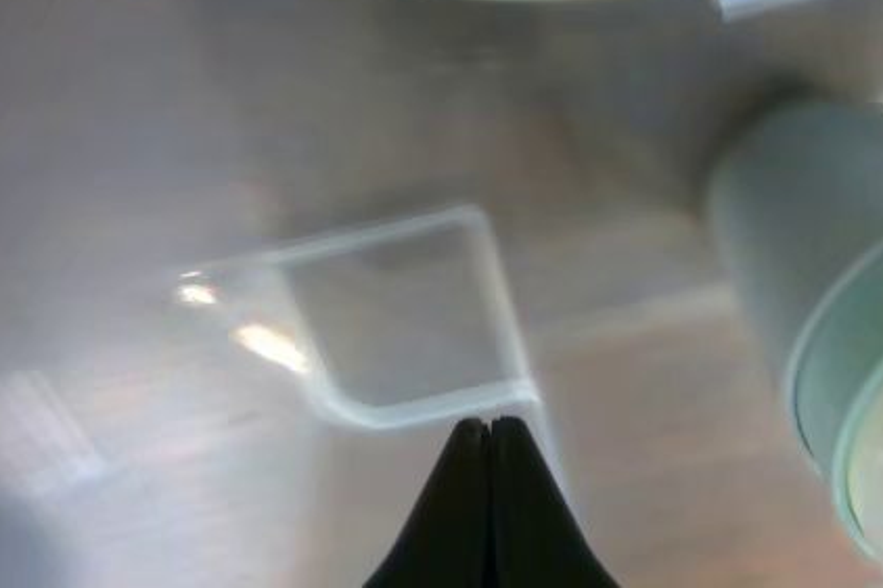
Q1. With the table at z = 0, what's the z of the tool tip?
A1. around 4.7 in

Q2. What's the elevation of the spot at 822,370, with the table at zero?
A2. around 3.9 in

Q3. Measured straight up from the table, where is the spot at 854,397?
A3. around 4.2 in

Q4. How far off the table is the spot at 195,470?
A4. around 0.0 in

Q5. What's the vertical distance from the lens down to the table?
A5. around 7.4 in

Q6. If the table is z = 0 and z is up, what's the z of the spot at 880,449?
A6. around 4.6 in

